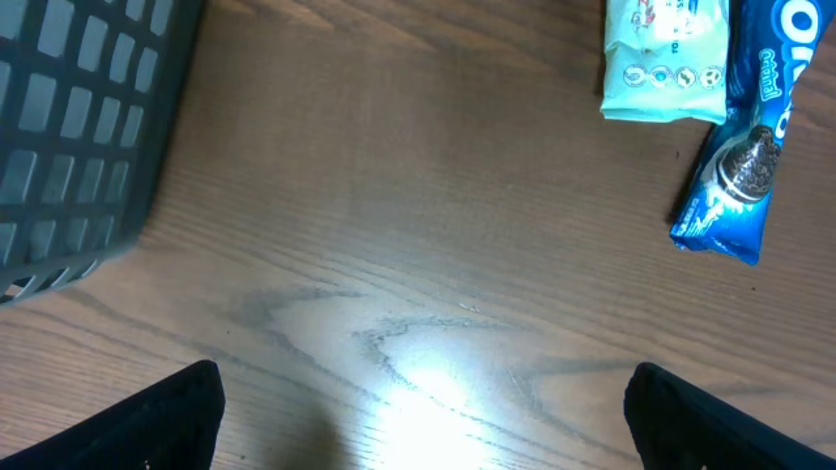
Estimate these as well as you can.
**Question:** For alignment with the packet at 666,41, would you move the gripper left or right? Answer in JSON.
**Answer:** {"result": "right"}

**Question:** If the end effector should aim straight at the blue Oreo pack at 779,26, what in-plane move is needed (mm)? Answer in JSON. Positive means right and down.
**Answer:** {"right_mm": 209, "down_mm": -74}

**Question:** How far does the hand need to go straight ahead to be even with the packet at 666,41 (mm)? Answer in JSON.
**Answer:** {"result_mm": 213}

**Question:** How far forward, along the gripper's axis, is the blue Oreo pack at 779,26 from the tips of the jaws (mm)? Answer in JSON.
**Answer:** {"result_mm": 203}

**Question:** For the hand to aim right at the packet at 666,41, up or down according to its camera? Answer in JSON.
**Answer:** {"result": "up"}

